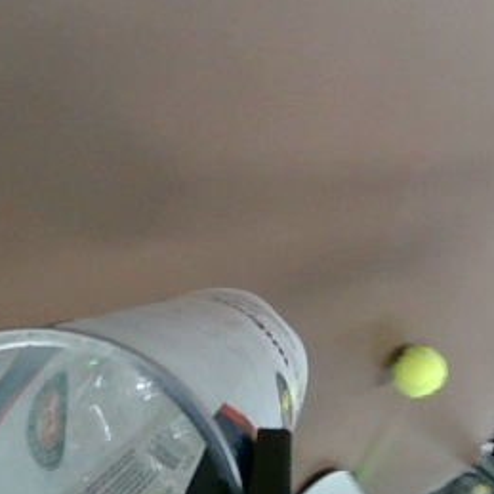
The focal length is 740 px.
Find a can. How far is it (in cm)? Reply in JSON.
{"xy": [69, 422], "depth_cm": 21.7}
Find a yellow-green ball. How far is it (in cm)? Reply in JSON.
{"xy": [422, 369], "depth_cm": 96.8}
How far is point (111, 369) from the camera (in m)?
0.217
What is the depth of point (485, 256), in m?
1.038
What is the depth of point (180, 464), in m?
0.212
